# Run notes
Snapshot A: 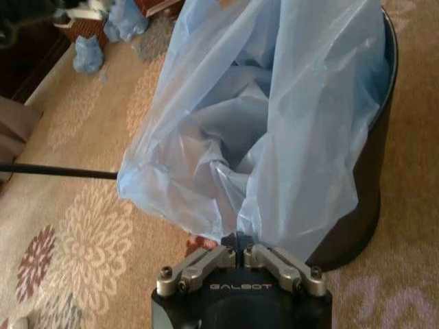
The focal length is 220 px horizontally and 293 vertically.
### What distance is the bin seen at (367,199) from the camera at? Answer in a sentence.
The bin seen at (367,199) has a depth from the camera of 0.274 m.

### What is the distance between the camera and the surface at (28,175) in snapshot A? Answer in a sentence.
The surface at (28,175) in snapshot A sits 1.134 m from the camera.

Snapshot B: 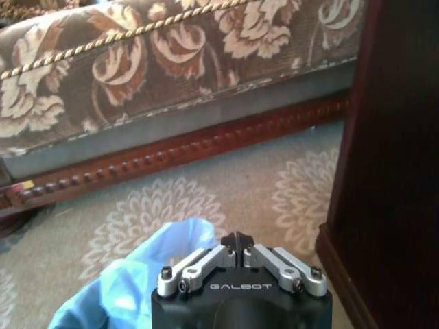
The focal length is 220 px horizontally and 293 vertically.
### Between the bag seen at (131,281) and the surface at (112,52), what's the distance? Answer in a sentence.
The segment joining the bag seen at (131,281) and the surface at (112,52) has a length of 0.424 m.

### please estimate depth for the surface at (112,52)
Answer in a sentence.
The photo places the surface at (112,52) at a depth of 0.541 m.

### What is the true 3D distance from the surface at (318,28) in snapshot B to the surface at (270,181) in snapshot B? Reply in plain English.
Straight-line distance, the surface at (318,28) in snapshot B to the surface at (270,181) in snapshot B: 0.389 m.

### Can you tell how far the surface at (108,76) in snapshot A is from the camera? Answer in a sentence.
The photo places the surface at (108,76) in snapshot A at a depth of 1.120 m.

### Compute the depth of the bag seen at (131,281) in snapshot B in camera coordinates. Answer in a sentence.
Along the camera's viewing axis, the bag seen at (131,281) in snapshot B is 0.314 m out.

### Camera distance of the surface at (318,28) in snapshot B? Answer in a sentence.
Looking through the camera, the surface at (318,28) in snapshot B is about 0.620 m away.

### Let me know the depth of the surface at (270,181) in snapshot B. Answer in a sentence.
From the lens, the surface at (270,181) in snapshot B is about 0.807 m away.

